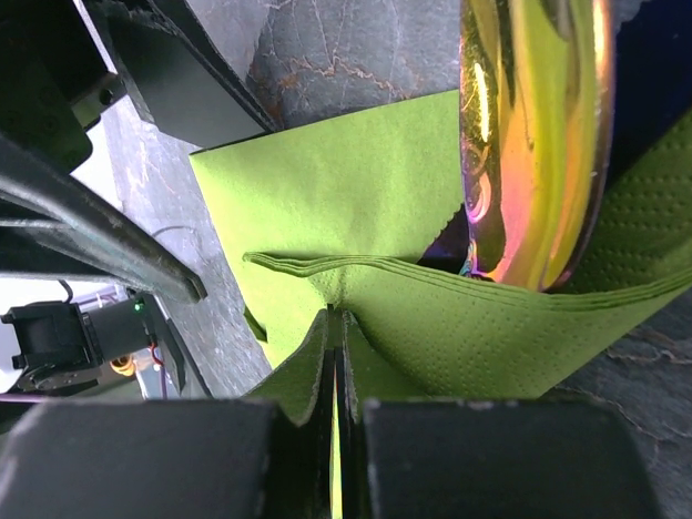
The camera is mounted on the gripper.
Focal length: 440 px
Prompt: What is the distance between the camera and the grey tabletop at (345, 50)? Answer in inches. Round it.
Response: about 5 inches

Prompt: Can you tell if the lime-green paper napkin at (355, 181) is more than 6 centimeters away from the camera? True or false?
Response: true

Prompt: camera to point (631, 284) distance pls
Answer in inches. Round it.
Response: about 3 inches

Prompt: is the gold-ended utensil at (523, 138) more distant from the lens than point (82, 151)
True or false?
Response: false

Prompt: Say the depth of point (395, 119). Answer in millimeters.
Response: about 105 millimeters

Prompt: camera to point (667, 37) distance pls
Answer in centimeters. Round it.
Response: about 6 centimeters

